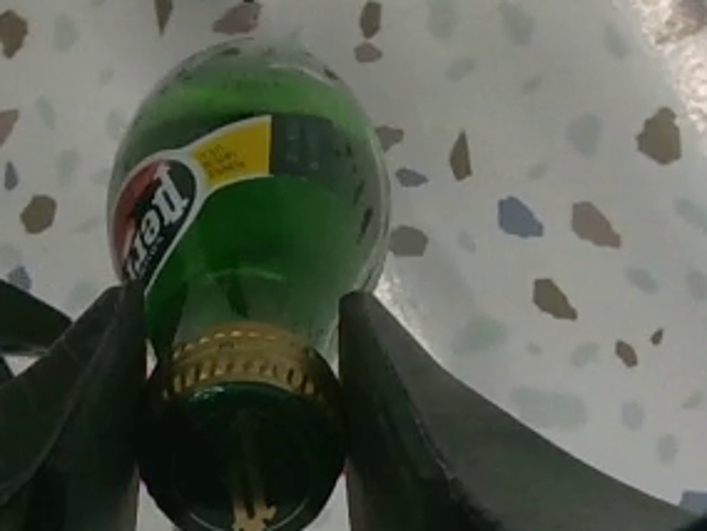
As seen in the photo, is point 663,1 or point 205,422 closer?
point 205,422

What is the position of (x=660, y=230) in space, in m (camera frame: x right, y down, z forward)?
(0.108, -0.013, 0.358)

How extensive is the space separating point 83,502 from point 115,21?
0.326 m

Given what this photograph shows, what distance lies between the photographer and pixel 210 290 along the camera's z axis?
0.156 metres

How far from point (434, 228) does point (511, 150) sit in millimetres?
40

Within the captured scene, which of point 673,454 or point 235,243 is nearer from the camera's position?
point 235,243

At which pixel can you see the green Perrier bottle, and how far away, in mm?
[247,193], 177 mm

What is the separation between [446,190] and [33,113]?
6.91 inches

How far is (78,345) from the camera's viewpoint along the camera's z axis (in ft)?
0.380

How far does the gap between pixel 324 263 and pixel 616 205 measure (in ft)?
0.692

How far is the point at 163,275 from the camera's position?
16.7cm

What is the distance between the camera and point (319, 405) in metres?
0.128

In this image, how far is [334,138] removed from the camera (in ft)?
0.663

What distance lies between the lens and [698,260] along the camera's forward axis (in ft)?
1.172

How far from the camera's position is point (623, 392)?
37.0 centimetres

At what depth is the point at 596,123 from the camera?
0.357 meters

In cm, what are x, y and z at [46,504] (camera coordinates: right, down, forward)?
(-2.5, 1.9, 7.7)

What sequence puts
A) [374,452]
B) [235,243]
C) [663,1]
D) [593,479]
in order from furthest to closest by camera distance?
[663,1]
[235,243]
[374,452]
[593,479]
